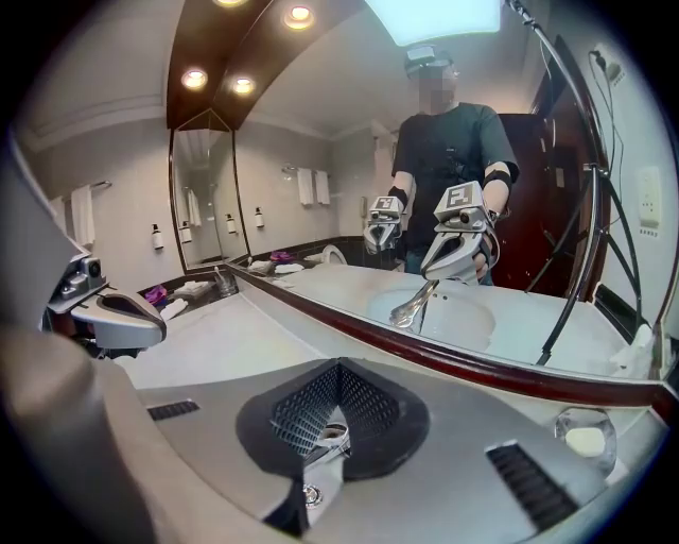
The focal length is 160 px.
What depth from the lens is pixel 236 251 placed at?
4.067 ft

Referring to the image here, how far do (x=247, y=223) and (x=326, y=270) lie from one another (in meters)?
0.850

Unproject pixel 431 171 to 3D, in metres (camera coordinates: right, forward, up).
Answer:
(0.363, 0.529, 0.419)

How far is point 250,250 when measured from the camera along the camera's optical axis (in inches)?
50.78

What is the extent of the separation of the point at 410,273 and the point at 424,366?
2.151ft

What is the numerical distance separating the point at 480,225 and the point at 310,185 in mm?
1648

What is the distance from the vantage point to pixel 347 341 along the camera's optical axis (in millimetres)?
252

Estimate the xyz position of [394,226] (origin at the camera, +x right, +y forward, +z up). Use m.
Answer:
(0.144, 0.414, 0.132)

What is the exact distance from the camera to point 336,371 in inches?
3.82

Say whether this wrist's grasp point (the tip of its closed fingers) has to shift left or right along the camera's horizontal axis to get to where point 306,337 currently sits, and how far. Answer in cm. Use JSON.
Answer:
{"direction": "left", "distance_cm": 7.4}

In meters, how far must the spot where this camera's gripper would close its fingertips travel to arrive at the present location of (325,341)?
0.210

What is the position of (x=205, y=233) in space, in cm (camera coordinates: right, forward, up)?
(-123.4, 117.3, 38.4)

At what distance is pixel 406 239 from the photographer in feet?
2.396

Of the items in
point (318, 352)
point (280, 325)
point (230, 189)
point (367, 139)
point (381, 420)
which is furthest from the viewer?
point (367, 139)

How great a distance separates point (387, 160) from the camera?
4.861 ft

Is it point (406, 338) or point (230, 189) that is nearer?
point (406, 338)

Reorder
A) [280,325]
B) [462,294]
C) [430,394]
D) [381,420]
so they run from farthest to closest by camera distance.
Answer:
[462,294]
[280,325]
[430,394]
[381,420]

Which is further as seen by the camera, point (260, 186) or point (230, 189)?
point (260, 186)

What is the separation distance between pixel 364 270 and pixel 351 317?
0.674 m

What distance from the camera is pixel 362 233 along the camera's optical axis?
1.837 m

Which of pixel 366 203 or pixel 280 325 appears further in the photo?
pixel 366 203

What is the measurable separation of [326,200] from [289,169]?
1.683 feet

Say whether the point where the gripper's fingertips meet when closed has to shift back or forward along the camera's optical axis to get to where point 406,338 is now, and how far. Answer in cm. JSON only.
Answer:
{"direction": "forward", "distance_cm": 7.5}

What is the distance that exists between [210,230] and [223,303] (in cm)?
100.6

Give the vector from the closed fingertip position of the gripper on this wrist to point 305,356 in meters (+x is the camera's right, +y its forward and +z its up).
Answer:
(-0.073, 0.223, -0.127)

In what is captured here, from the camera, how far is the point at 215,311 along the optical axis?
558 millimetres

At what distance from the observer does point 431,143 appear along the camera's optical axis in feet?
1.584
